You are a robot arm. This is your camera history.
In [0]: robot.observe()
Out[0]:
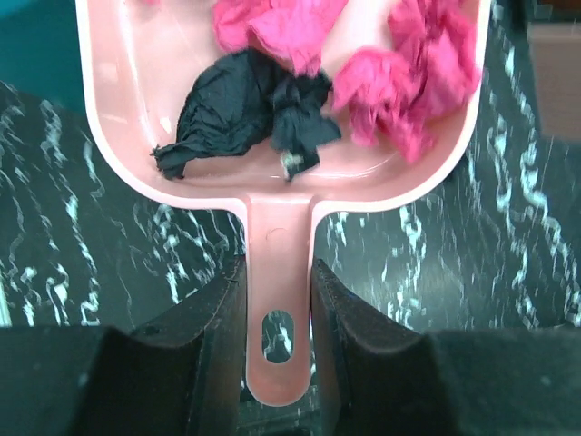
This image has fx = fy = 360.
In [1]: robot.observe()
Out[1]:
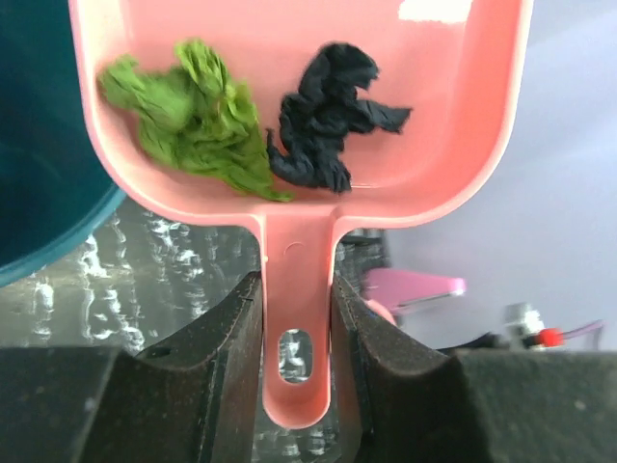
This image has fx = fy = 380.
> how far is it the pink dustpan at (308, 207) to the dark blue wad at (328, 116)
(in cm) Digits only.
3.7
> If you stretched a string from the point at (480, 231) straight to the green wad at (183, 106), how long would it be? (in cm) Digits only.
84.5
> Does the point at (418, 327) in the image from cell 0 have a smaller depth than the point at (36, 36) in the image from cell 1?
No
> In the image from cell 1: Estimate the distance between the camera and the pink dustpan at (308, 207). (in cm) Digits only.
13.2
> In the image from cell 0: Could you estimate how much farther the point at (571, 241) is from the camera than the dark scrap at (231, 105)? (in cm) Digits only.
32.3
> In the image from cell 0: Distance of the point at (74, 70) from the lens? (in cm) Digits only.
27.8
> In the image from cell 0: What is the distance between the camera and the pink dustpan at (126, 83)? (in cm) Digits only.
13.8
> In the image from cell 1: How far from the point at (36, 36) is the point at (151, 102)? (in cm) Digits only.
20.9
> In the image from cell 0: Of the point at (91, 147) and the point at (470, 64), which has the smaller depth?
point at (470, 64)
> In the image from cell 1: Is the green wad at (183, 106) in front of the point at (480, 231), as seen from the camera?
Yes
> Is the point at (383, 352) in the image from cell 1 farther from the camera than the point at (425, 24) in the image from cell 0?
No
